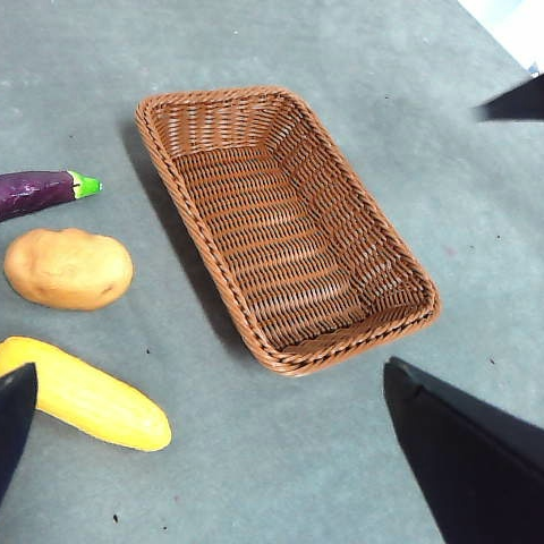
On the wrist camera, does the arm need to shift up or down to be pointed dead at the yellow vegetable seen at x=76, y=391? down
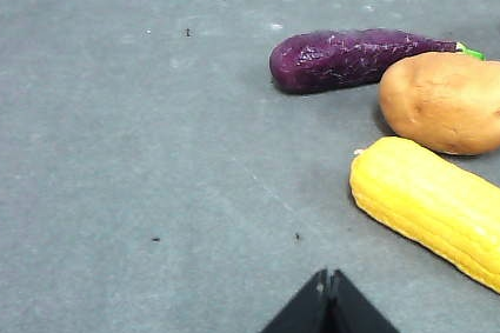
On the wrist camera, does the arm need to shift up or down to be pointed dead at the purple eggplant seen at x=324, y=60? up
